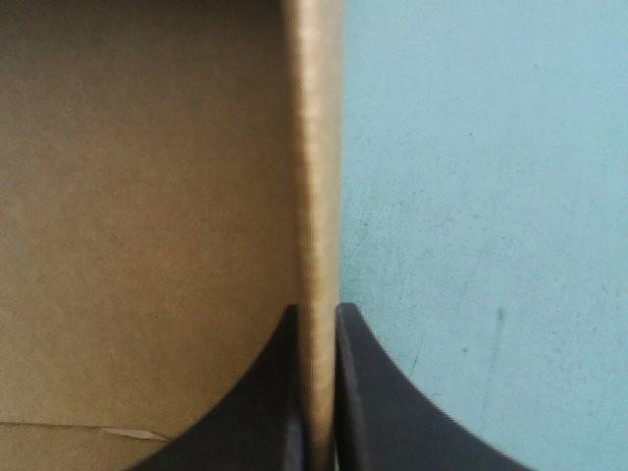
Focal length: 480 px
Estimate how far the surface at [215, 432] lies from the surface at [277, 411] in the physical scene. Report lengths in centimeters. Best guess: 1.0 centimeters.
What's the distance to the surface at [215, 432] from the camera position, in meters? About 0.069 meters from the camera.
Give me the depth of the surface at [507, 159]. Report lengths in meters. Close to 0.398 meters.
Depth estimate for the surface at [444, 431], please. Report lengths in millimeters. The depth is 69 millimeters.
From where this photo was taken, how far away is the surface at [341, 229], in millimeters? It's about 382 millimeters away.
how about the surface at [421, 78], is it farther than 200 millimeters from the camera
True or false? True
